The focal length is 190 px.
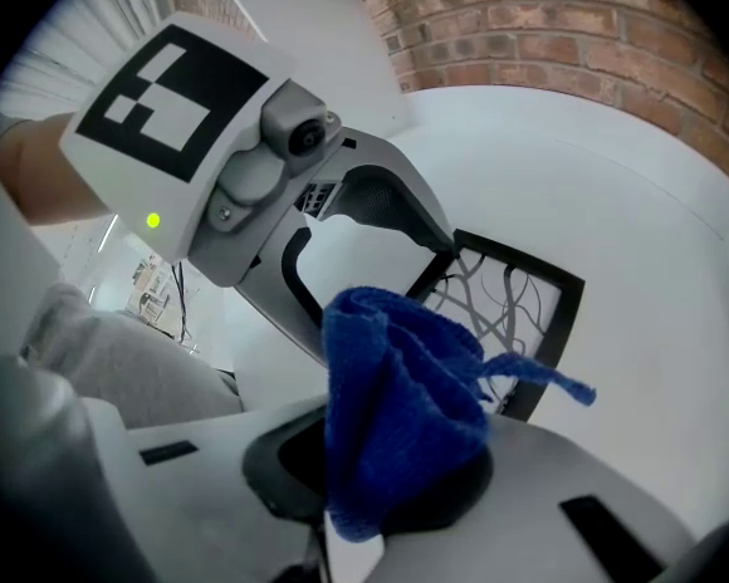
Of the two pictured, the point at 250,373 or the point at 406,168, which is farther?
the point at 250,373

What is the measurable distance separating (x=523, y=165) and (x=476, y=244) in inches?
6.96

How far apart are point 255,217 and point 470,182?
23.8 cm

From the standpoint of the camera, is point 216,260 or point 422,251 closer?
point 216,260

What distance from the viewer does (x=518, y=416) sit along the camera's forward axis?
75 mm

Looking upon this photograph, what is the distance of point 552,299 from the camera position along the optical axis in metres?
0.096

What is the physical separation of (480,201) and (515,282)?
0.365 ft

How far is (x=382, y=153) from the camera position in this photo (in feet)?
0.335

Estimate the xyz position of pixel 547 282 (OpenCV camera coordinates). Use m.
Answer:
(0.130, -0.008, 0.102)

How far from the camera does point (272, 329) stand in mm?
210

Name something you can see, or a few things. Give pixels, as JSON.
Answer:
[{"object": "blue cloth", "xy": [394, 400]}]

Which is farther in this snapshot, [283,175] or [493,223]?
[493,223]

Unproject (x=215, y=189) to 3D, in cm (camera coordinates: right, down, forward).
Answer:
(-6.2, -4.2, 6.3)

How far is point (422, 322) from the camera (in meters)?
0.094

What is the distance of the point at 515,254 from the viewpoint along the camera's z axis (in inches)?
4.80

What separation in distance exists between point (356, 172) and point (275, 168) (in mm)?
50

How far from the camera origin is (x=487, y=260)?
133 mm

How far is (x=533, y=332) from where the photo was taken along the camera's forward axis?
0.094 m
